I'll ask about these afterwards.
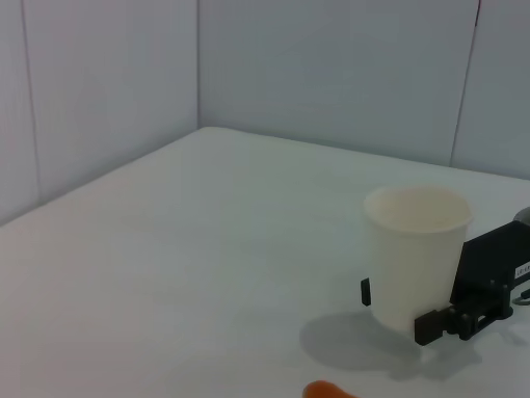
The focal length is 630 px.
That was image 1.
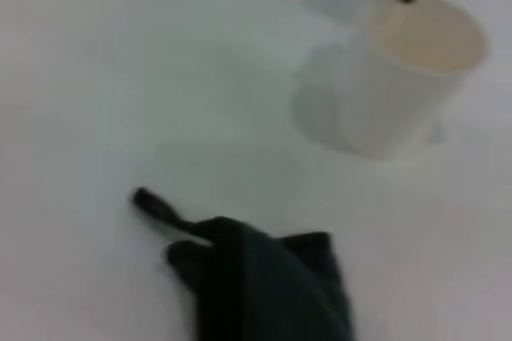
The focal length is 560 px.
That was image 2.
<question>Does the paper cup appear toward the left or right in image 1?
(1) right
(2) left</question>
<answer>(1)</answer>
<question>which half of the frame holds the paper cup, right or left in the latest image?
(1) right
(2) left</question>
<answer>(1)</answer>
